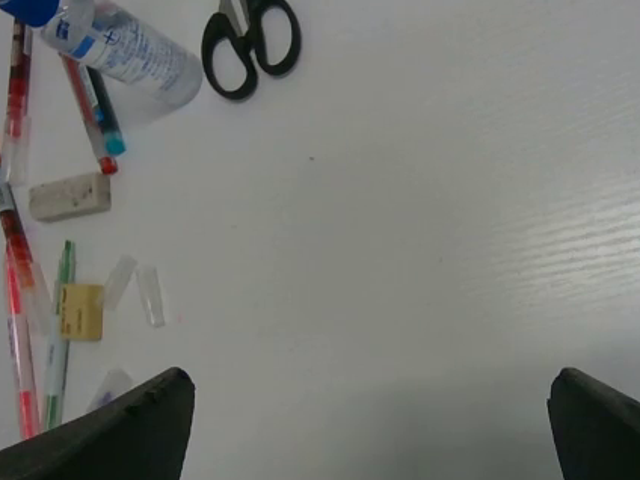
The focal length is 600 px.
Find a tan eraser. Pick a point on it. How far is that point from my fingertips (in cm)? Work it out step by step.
Where the fingertips would meet: at (369, 381), depth ≈ 14.9 cm
Tan eraser: at (80, 308), depth ≈ 33.5 cm
Forward = object depth - fingertip depth = 33.5 - 14.9 = 18.6 cm
Right of the fingertips ≈ -16.6 cm
Down from the fingertips ≈ -1.2 cm
Total distance = sqrt(forward^2 + right^2 + down^2) = sqrt(18.6^2 + (-16.6)^2 + (-1.2)^2) = 25.0 cm
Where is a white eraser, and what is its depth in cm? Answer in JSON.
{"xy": [70, 195], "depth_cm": 34.0}
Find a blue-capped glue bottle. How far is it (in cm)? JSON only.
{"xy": [83, 20], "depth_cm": 25.3}
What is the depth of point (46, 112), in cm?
36.5
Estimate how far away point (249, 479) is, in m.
0.303
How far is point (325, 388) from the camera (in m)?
0.290
